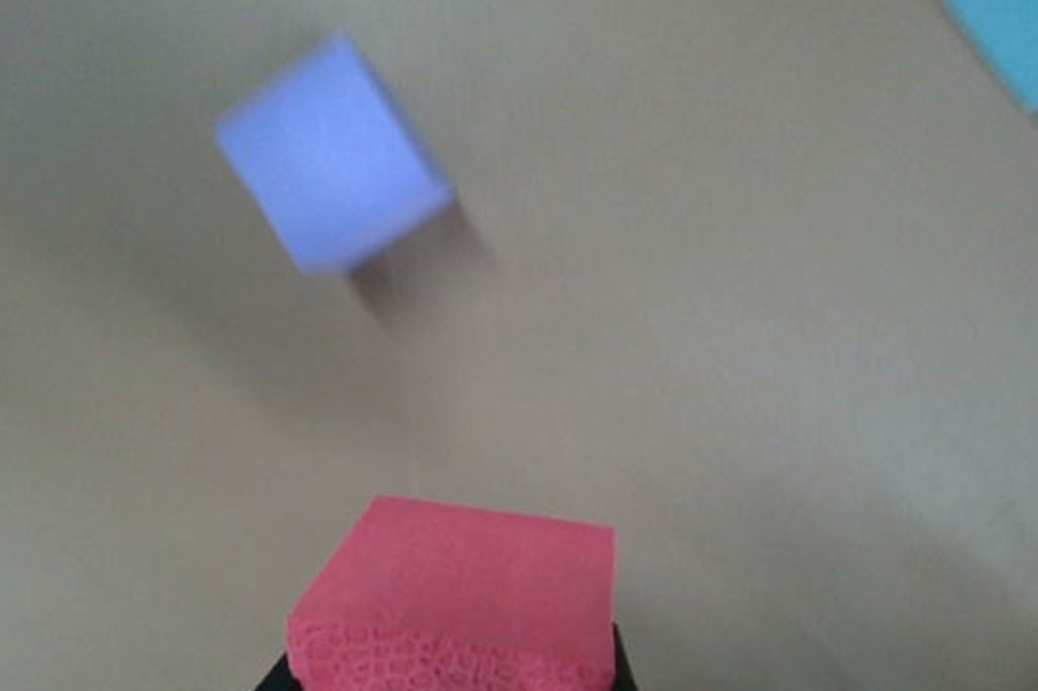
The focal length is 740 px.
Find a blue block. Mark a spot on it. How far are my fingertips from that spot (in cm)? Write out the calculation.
Where the fingertips would meet: pixel (458, 686), depth ≈ 16.4 cm
Blue block: pixel (322, 147), depth ≈ 26.9 cm
Forward = object depth − fingertip depth = 26.9 − 16.4 = 10.5 cm
Right of the fingertips ≈ -5.6 cm
Down from the fingertips ≈ -15.7 cm
Straight-line distance = √(forward² + right² + down²) = √(10.5² + (-5.6)² + (-15.7)²) = 19.7 cm
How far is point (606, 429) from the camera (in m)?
0.34
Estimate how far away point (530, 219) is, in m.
0.33
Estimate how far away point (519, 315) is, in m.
0.34
